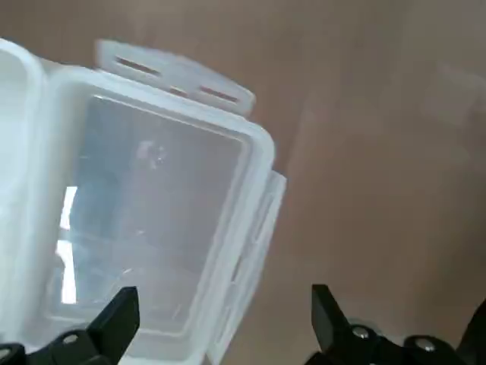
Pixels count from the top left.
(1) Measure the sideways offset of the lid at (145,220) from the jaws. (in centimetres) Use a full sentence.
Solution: I need to move sideways to line up with the lid at (145,220), and the move is 9.7 centimetres left.
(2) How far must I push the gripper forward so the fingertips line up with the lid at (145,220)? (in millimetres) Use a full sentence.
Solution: The approach depth from the fingertips to the lid at (145,220) is about 157 millimetres.
